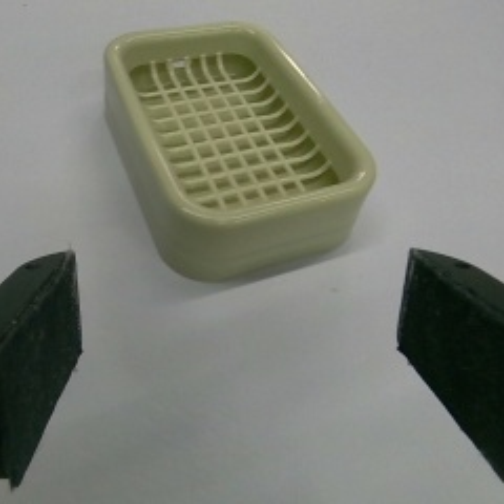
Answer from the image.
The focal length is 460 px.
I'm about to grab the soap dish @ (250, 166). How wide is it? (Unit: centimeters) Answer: 8.8 cm
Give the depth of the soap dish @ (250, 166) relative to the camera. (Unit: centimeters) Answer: 18.8 cm
